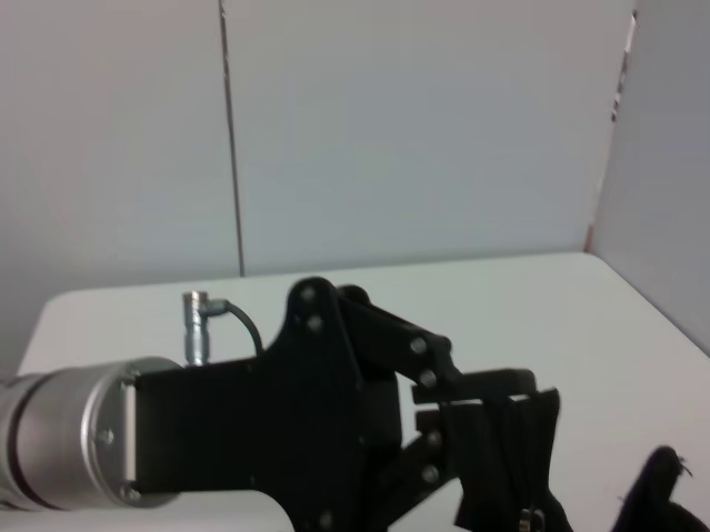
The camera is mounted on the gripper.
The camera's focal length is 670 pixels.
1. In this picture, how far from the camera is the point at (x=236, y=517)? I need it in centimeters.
Maybe 42.8 centimeters.
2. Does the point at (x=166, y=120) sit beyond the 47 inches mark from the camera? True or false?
False.
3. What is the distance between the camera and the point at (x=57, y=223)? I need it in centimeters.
65.3 centimeters, roughly.
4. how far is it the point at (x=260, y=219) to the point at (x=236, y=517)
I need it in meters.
~0.326 meters
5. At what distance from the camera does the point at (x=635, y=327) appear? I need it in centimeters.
63.2 centimeters from the camera.
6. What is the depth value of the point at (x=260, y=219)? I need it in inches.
26.8 inches, roughly.
